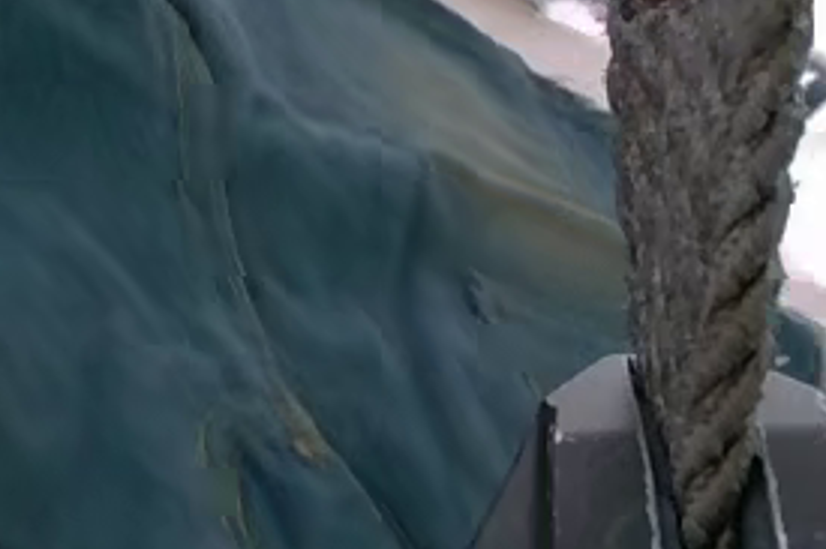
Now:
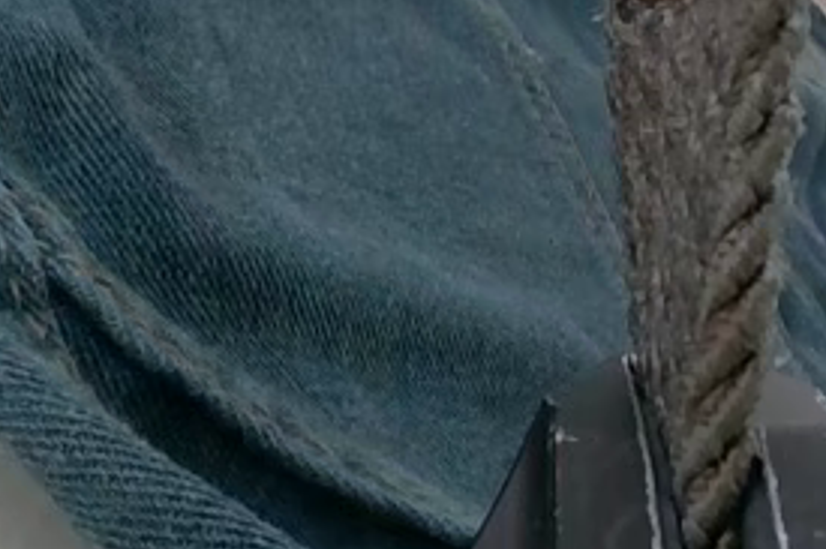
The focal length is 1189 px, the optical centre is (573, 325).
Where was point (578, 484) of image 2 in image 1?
on the gripper
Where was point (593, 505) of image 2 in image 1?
on the gripper
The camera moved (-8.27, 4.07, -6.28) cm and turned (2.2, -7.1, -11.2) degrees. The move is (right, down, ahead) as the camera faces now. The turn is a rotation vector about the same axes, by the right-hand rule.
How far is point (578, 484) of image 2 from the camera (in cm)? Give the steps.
Match in image 1: it moves with the camera, so can't triangulate
Depth by eye: about 7.0 cm
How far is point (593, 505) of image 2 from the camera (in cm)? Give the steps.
Match in image 1: it moves with the camera, so can't triangulate
Depth by eye: about 6.8 cm
